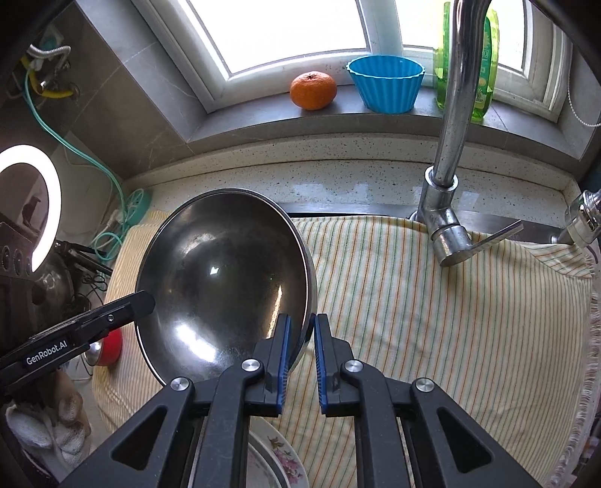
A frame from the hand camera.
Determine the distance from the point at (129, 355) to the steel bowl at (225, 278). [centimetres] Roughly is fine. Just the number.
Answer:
31
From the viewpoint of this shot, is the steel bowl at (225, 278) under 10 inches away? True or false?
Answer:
true
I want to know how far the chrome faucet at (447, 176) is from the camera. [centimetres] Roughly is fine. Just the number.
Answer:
17
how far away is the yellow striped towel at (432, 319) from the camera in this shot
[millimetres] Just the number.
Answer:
205
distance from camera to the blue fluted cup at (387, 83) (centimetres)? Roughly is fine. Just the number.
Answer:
21
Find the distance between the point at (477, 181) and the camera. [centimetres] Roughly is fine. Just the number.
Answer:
28
